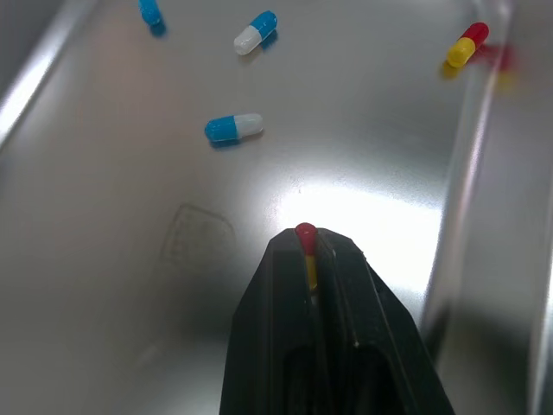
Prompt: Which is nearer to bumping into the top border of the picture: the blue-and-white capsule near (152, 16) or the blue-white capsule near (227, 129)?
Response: the blue-and-white capsule

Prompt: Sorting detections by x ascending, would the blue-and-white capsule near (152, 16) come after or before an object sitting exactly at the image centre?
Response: before

